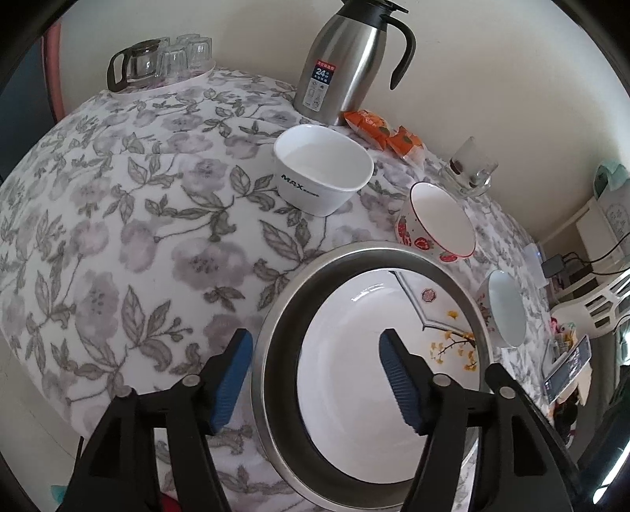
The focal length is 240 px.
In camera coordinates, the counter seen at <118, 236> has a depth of 19.4 cm.
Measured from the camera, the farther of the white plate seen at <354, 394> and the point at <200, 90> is the point at <200, 90>.
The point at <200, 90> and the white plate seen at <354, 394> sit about 56.0 cm from each other.
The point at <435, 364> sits 19.8 cm from the camera.
